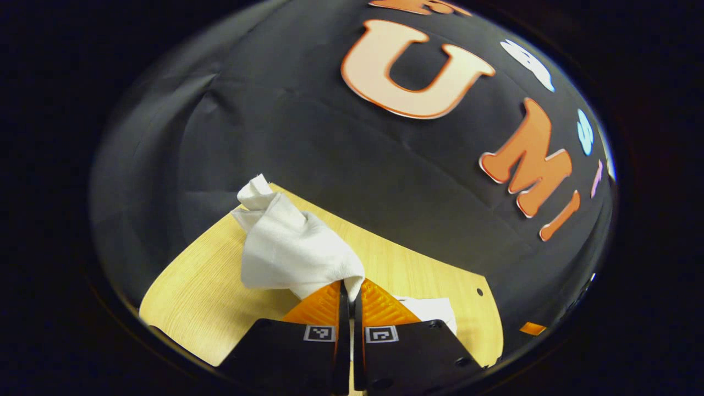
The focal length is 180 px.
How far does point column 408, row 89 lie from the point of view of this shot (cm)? 30.1 centimetres
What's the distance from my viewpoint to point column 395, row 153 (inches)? 16.3 inches
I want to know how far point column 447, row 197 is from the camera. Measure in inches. 17.4 inches
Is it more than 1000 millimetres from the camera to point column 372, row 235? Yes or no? no
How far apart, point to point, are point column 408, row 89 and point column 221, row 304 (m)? 0.629 metres
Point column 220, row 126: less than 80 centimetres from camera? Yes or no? yes
